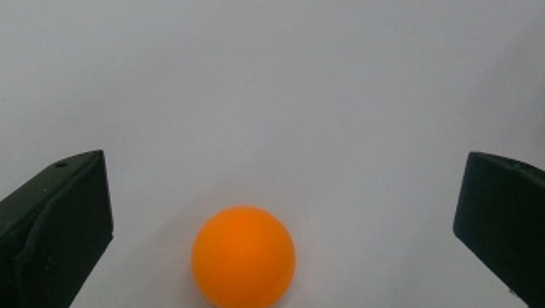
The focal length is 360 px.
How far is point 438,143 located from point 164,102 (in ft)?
0.524

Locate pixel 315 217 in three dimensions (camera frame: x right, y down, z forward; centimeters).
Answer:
(2.0, 3.1, 17.9)

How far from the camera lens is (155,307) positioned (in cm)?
14.3

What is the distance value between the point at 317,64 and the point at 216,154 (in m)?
0.093

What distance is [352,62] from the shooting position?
0.240 meters

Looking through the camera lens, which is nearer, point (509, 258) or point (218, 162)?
point (509, 258)

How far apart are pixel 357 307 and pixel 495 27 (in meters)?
0.247

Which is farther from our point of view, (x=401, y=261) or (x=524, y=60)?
(x=524, y=60)

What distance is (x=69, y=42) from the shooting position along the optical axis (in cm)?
20.0

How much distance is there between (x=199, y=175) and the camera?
0.580 feet

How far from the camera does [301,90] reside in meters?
0.218

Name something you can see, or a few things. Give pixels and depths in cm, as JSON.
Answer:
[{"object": "ball", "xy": [245, 258], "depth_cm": 12.6}]

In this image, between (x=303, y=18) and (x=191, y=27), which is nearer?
(x=191, y=27)

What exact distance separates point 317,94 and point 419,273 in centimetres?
11.0

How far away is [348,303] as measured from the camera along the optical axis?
0.162m

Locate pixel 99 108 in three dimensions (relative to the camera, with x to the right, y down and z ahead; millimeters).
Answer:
(-91, -24, 183)

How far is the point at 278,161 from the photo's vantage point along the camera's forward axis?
19.0 cm

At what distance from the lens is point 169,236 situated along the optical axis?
0.158m
